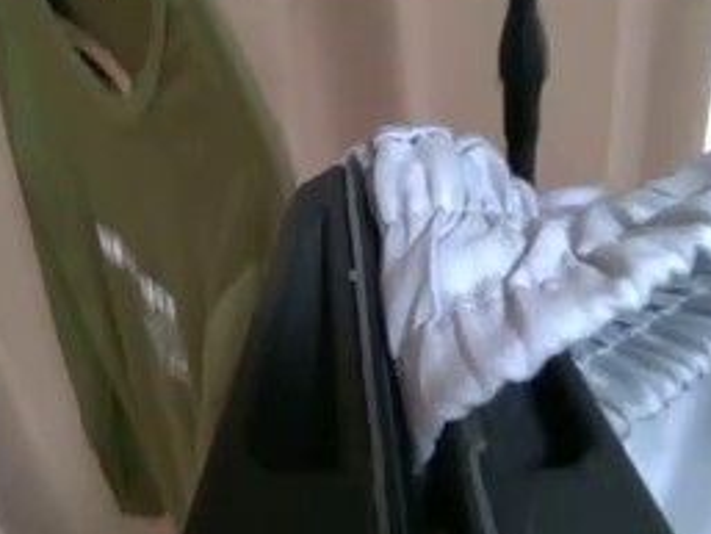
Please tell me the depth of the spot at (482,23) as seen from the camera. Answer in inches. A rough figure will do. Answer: Maybe 35 in.
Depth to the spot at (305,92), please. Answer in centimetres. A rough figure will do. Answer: It's about 82 cm away.
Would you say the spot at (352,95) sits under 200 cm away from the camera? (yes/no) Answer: Yes
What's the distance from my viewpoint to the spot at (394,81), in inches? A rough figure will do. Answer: I'd say 34 in.
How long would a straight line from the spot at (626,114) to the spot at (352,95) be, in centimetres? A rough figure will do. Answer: approx 40 cm
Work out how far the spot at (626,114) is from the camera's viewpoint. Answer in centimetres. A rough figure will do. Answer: 108 cm.
